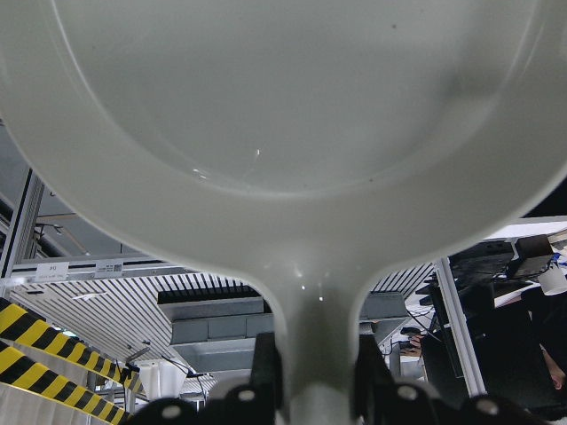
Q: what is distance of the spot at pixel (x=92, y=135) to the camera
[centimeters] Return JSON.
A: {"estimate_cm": 17}
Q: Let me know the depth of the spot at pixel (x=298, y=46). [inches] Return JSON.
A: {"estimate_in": 7}
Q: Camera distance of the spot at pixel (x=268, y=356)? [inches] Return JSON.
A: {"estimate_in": 5}
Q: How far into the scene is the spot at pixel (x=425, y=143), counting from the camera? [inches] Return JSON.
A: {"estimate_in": 7}
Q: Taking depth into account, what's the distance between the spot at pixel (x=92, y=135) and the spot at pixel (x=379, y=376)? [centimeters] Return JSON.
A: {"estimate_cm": 14}
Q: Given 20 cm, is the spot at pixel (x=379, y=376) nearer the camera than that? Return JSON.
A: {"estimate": true}
